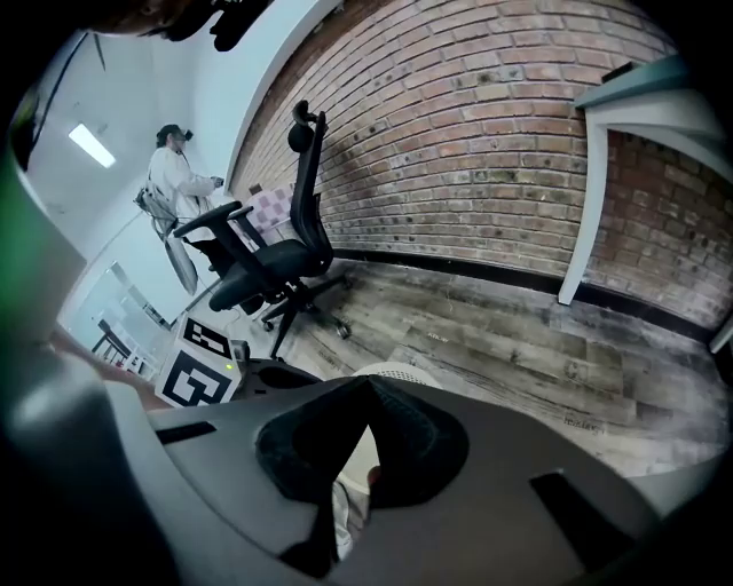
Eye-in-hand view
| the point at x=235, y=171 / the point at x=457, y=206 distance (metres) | 2.758 |
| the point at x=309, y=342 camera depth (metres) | 0.880 |
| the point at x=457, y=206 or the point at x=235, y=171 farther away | point at x=235, y=171 |
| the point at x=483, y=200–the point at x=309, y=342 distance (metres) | 1.044 |
